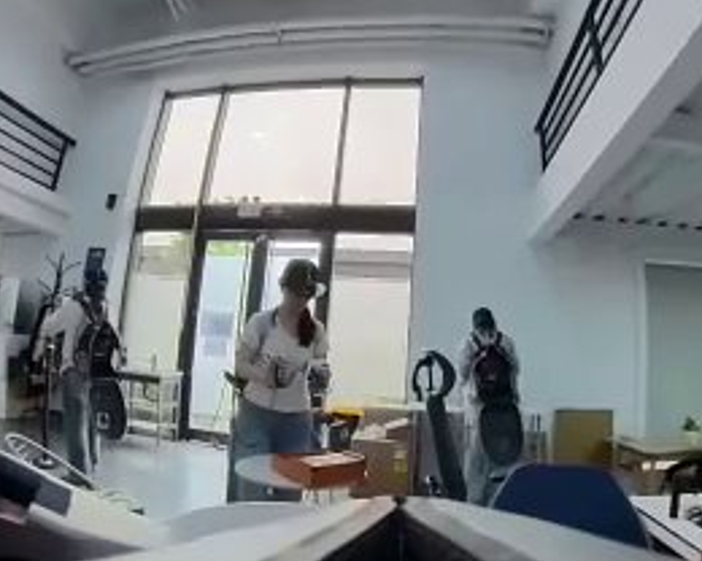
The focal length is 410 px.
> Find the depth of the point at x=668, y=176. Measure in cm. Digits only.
248.8
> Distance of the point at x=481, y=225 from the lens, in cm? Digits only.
387.8
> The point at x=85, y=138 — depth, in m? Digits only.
5.015
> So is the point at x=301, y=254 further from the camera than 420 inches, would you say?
no
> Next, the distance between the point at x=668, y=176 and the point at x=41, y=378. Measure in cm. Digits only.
633.1
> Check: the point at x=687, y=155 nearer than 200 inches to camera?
yes
